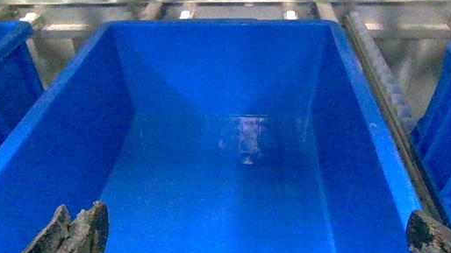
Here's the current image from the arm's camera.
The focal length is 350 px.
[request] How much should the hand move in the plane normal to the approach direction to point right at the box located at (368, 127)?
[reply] 12.8 centimetres to the right, 9.0 centimetres down
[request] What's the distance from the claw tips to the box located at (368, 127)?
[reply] 27.5 centimetres
